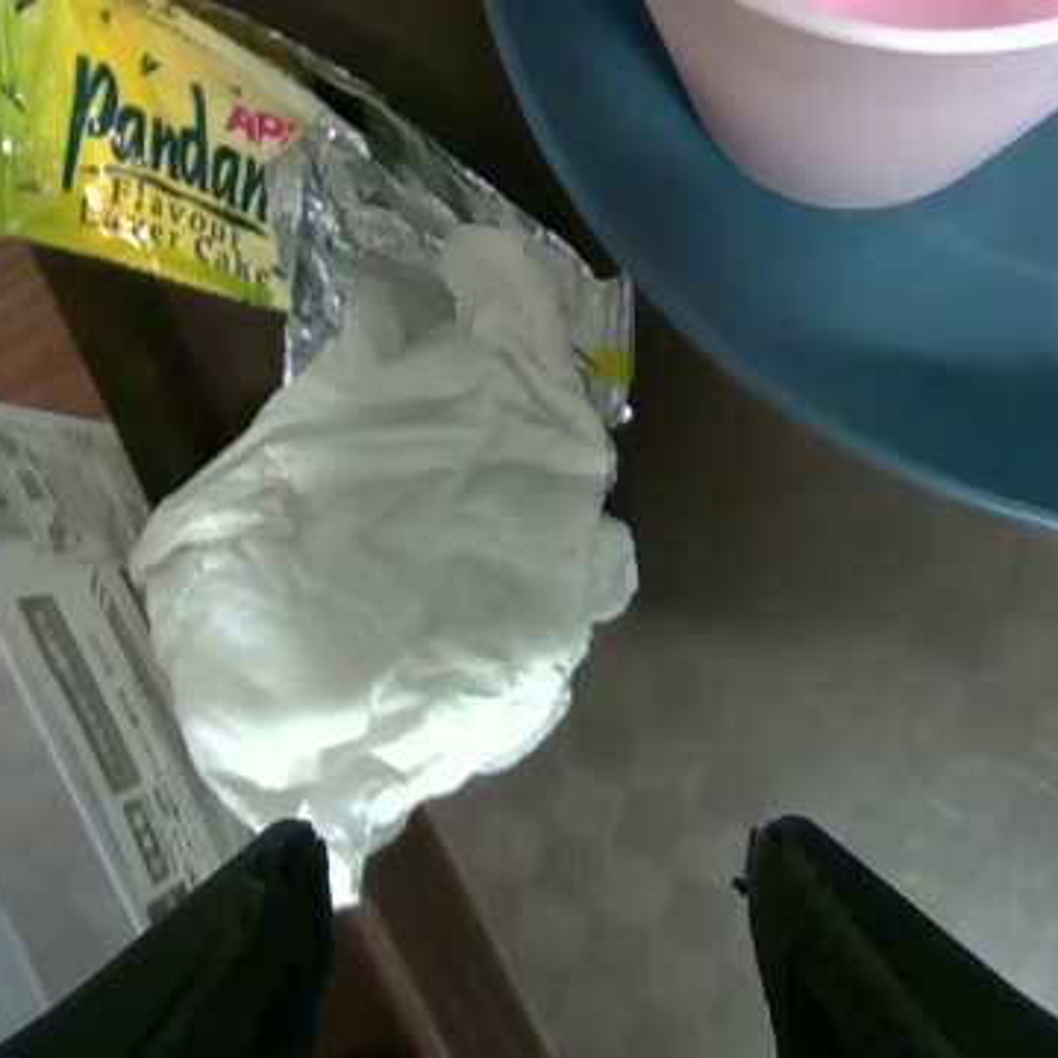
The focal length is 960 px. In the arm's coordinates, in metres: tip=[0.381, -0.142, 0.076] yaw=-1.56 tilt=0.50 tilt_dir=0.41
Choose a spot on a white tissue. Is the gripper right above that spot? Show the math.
White tissue: at (383, 568)
Spot straight below the gripper: (617, 719)
Offset right in the image ≈ -0.034 m
Offset up in the image ≈ 0.027 m
Image right, in the arm's axes = (cos(yaw), sin(yaw)) = (cos(-1.56), sin(-1.56)) = (0.011, -1.000)
Image up, in the arm's axes = (-sin(yaw), cos(yaw)) = (1.000, 0.011)
Move = offset right × image right + offset up × image up = -0.034 × (0.011, -1.000) + 0.027 × (1.000, 0.011) = (0.027, 0.034) m
Goal = tip + move = (0.381, -0.142) + (0.027, 0.034) = (0.408, -0.108) m
Distance to move = √(0.027² + 0.034²) = 0.043 m
Lined up (within 0.02 m)? 0.043 ≥ 0.02, so no
